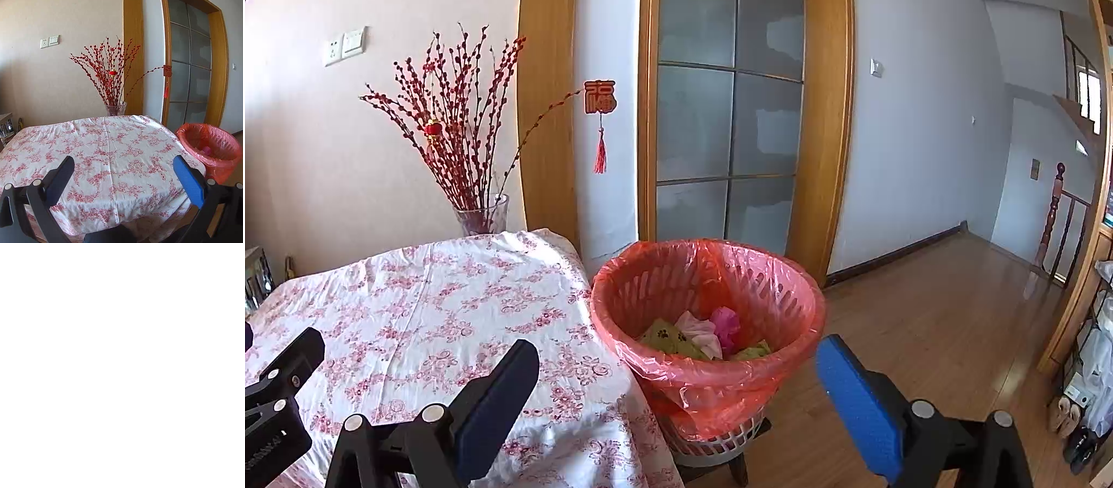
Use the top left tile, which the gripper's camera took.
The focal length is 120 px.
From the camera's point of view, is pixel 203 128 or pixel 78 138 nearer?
pixel 78 138

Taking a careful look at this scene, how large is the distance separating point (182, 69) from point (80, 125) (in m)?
1.34

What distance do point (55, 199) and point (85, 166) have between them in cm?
22.8

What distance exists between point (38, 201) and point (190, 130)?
0.54 m

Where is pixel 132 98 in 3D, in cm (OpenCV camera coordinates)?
(8.6, -18.7, 95.2)

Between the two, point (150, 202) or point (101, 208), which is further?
point (150, 202)

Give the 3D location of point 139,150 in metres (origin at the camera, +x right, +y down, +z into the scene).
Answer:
(0.054, 0.087, 0.348)

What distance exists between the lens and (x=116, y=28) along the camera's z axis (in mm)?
729

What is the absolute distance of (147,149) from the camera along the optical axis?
0.35m

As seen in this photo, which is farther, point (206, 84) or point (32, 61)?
point (206, 84)

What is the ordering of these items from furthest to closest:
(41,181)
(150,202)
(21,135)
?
(21,135) > (150,202) > (41,181)

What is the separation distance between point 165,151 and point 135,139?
4.37 inches

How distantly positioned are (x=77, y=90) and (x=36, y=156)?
0.69m

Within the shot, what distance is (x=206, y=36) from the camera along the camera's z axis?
3.438 feet

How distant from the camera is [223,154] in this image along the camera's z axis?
386 millimetres

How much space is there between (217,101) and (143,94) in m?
1.19

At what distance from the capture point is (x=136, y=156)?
323 millimetres

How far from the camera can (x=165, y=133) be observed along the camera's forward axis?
44.2 centimetres

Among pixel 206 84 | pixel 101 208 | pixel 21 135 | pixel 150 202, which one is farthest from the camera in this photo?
pixel 206 84

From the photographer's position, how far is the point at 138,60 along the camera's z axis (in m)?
0.84

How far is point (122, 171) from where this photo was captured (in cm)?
26.8

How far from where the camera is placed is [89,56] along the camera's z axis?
0.79m

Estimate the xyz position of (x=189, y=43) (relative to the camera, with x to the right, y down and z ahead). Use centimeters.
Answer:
(83.8, -99.0, 109.3)
